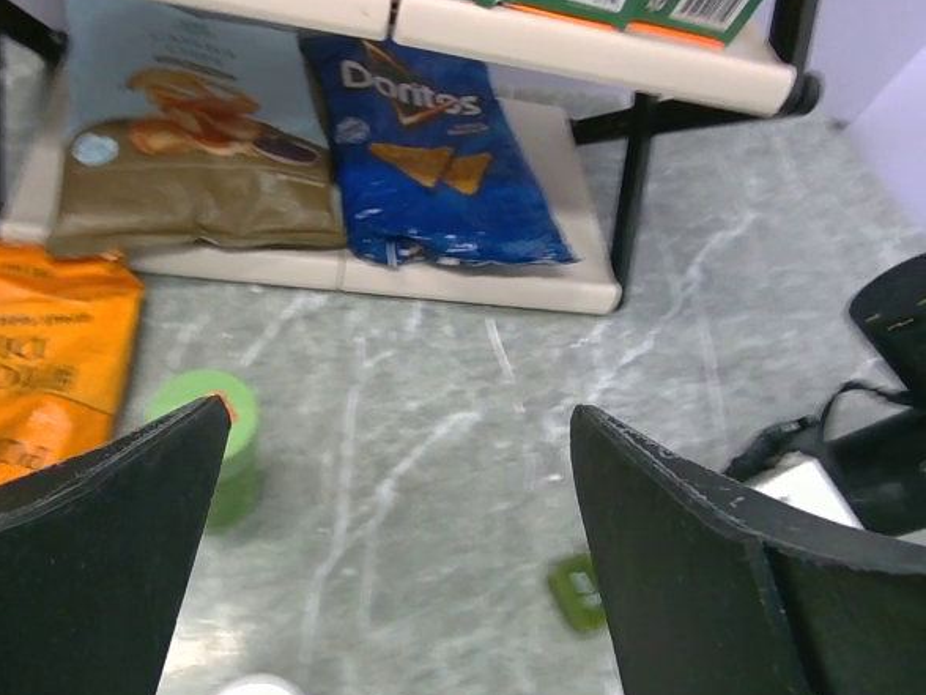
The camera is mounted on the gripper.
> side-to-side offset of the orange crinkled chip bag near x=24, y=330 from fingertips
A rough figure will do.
Left: 0.24 m.
